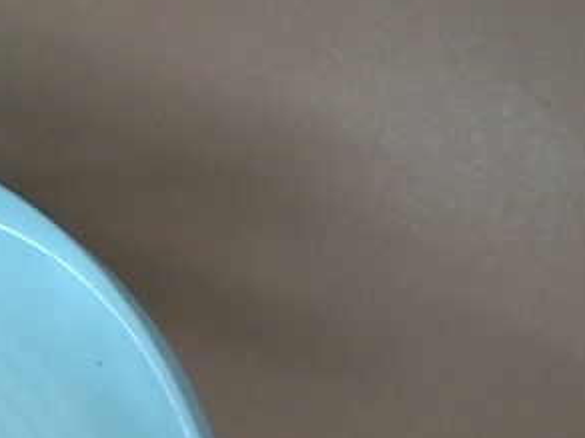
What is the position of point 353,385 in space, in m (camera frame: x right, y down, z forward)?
(0.030, 0.081, 0.370)

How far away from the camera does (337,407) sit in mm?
371

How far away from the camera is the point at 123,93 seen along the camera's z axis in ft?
1.179

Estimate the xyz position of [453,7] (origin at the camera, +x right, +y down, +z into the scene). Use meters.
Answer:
(0.071, -0.093, 0.352)

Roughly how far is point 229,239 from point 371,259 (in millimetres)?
67

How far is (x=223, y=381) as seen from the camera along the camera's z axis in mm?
372

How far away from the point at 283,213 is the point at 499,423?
5.76 inches

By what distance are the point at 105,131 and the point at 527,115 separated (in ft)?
0.631

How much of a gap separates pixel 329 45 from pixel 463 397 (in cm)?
17.7

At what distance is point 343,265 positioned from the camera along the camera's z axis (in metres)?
0.364

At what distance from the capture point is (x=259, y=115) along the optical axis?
1.177ft

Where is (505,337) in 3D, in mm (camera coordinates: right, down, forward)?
(101, 56, 366)

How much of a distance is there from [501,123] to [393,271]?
8.3cm

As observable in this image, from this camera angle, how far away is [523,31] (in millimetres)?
352

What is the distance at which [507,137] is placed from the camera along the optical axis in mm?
356

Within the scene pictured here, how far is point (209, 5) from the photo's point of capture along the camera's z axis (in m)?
0.354

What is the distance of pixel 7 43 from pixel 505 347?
271mm

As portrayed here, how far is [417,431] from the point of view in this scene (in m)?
0.372
